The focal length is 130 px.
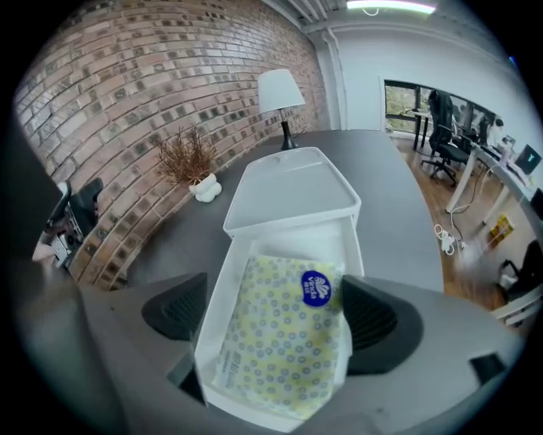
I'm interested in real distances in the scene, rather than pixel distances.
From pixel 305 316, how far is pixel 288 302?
1.6cm

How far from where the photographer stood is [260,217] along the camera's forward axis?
175 millimetres

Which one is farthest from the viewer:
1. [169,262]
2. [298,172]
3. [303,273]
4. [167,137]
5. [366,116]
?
[366,116]

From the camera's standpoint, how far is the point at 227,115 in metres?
0.578

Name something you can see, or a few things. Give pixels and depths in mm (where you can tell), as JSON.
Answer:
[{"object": "lid", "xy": [292, 191], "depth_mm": 198}, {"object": "white box", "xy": [223, 297], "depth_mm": 134}, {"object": "tissue pack", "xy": [284, 340]}]

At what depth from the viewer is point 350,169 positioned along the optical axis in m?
0.334

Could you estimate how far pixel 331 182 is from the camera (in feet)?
0.615

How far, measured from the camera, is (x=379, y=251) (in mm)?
164

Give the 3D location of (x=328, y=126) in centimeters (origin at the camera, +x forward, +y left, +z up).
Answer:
(252.0, -134.3, 209.3)

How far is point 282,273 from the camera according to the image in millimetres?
101

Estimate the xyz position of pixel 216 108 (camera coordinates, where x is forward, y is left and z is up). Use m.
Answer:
(0.514, 0.284, 0.547)

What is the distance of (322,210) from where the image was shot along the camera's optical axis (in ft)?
0.498

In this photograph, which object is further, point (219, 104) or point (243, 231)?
point (219, 104)

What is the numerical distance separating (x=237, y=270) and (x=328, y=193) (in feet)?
0.549

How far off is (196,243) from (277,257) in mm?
279

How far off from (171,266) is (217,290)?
0.798ft

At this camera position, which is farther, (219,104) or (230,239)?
(219,104)

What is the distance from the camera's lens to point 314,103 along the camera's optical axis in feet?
5.238
